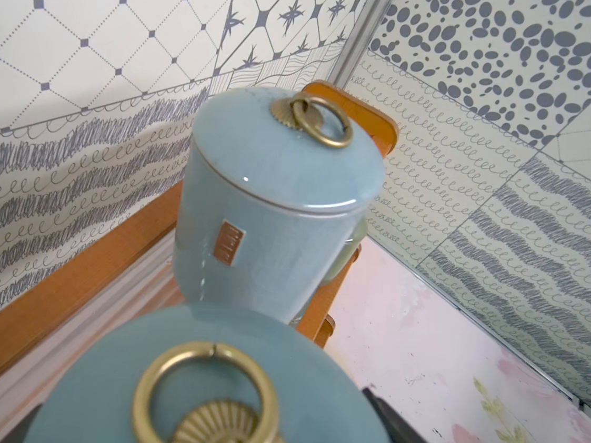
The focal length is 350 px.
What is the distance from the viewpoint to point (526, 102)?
2.132ft

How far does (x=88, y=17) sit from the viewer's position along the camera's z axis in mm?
234

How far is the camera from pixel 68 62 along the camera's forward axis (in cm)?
23.9

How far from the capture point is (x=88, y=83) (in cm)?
26.6

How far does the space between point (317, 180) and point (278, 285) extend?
47mm

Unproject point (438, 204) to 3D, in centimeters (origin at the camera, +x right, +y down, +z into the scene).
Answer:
(26.0, -3.1, 77.7)

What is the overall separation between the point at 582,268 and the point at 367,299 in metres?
0.34

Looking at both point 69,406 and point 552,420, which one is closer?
point 69,406

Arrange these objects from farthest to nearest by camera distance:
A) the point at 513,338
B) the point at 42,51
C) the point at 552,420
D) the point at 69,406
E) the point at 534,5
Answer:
1. the point at 513,338
2. the point at 552,420
3. the point at 534,5
4. the point at 42,51
5. the point at 69,406

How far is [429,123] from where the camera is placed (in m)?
0.73

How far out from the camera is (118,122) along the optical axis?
32.0cm

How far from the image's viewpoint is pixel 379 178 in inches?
5.86

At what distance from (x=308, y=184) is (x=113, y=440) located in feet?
0.30

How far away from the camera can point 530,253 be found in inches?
29.01

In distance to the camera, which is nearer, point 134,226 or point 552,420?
point 134,226

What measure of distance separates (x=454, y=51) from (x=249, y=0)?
0.41 meters

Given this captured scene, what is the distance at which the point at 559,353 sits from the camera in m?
0.78

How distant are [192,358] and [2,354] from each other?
112 millimetres

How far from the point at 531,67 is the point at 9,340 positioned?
728 millimetres

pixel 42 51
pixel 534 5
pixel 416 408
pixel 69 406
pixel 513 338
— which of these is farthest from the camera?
pixel 513 338

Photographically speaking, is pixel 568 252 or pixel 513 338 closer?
pixel 568 252

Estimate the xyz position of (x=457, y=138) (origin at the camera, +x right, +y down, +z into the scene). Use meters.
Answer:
(0.269, -0.137, 0.716)

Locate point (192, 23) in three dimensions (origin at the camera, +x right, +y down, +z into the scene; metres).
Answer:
(-0.101, -0.181, 0.331)
